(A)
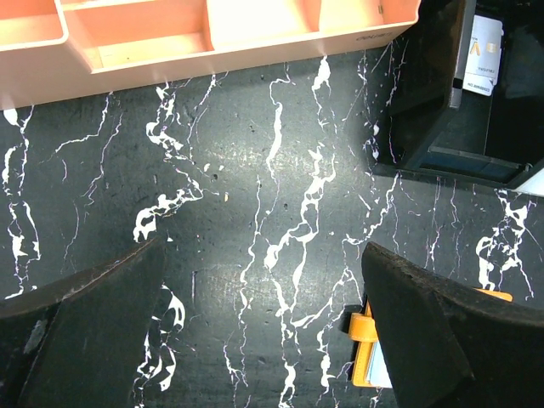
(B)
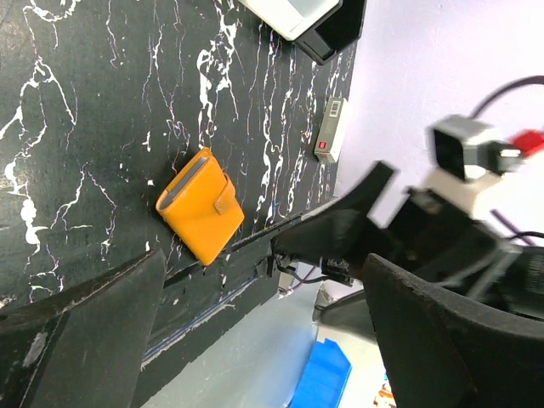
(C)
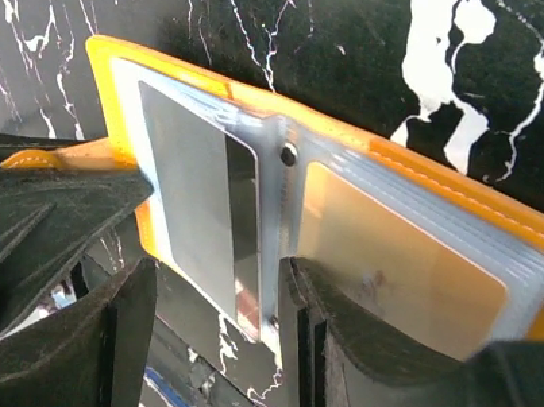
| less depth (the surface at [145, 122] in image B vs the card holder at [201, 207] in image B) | the surface at [145, 122] in image B |
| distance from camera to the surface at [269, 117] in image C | 134 millimeters |
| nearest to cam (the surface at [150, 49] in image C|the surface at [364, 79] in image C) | the surface at [364, 79] in image C |
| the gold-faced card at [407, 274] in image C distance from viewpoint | 117 millimeters |
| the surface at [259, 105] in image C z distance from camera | 139 millimeters |
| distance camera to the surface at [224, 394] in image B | 504 millimeters |
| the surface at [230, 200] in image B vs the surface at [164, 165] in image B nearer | the surface at [164, 165] in image B |
